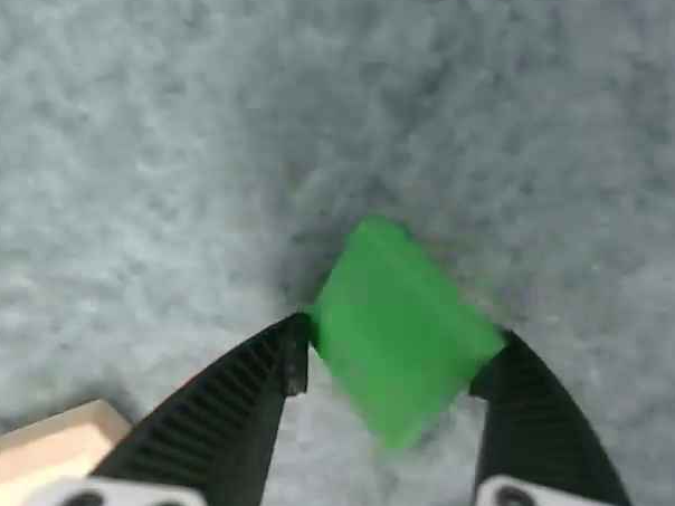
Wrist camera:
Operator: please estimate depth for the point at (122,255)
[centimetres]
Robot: 11.1 centimetres.
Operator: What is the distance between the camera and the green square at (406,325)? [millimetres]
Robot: 99 millimetres.
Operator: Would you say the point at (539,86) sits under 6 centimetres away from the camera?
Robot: No.
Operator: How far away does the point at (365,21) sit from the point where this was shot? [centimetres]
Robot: 8.9 centimetres.
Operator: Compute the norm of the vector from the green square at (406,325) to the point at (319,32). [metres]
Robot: 0.057 metres.
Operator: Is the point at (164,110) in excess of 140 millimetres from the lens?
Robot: No.
